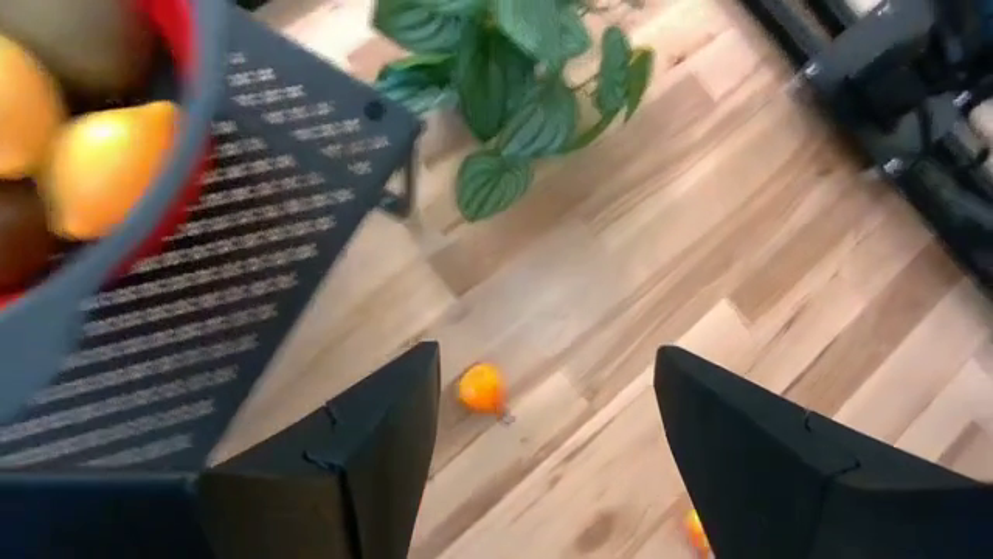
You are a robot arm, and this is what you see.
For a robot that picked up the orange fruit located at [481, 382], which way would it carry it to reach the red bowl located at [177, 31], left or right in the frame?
left
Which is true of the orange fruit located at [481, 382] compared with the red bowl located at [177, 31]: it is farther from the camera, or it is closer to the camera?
farther
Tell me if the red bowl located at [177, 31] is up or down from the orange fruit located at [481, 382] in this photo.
up
